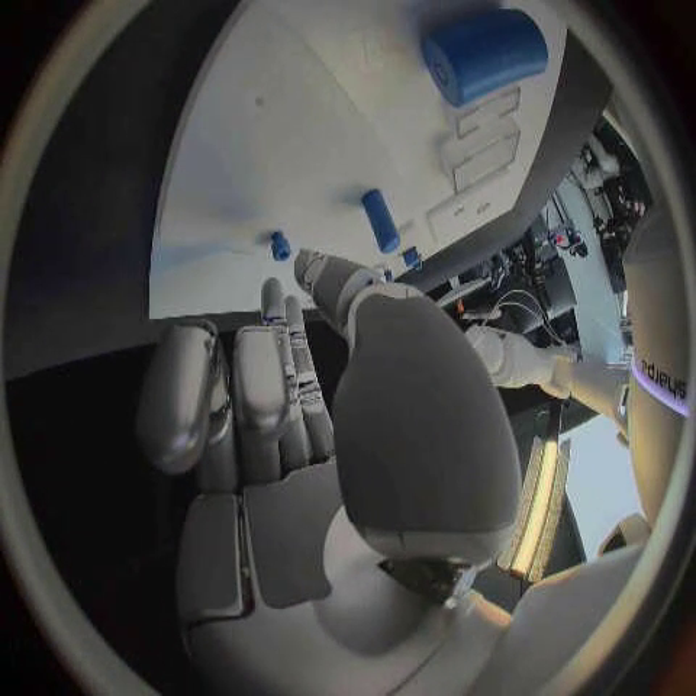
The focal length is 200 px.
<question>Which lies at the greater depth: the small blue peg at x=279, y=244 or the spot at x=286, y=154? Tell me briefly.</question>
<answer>Farther: the small blue peg at x=279, y=244</answer>
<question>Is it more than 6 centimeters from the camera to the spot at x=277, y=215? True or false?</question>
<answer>True</answer>
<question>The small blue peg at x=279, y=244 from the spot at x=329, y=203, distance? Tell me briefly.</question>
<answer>It's about 4.8 centimeters.</answer>
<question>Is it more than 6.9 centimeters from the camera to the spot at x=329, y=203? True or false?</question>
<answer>True</answer>
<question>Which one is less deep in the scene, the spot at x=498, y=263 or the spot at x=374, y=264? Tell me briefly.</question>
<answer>It's the spot at x=374, y=264.</answer>
